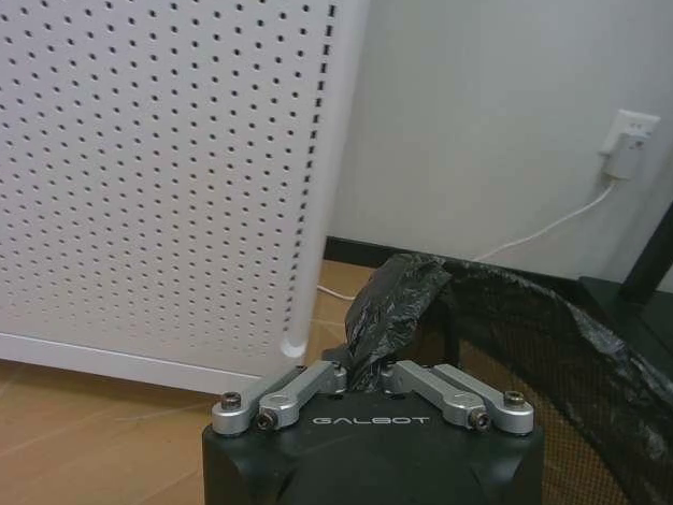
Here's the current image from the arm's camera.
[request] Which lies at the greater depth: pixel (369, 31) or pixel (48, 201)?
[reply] Looking at pixel (369, 31) and pixel (48, 201), the one further back is pixel (369, 31).
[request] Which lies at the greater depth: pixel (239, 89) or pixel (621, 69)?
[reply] Looking at pixel (239, 89) and pixel (621, 69), the one further back is pixel (621, 69).
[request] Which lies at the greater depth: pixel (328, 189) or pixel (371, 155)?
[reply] Looking at pixel (328, 189) and pixel (371, 155), the one further back is pixel (371, 155).
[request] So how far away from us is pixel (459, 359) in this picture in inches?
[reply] From the viewpoint of this photo, pixel (459, 359) is 11.7 inches away.
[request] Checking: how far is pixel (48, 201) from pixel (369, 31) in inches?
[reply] Between pixel (48, 201) and pixel (369, 31), the distance is 23.8 inches.
